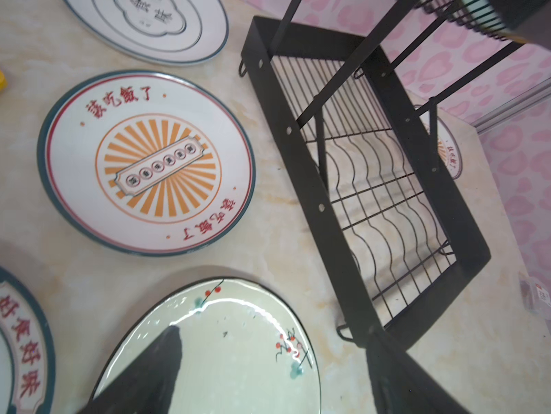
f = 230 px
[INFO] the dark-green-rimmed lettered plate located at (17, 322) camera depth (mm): 162
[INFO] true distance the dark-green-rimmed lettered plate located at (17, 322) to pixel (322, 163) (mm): 283
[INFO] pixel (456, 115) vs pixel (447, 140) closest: pixel (447, 140)
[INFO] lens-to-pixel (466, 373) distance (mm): 361
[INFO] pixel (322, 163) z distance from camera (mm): 257
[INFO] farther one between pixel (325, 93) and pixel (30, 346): pixel (325, 93)
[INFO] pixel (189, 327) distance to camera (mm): 215
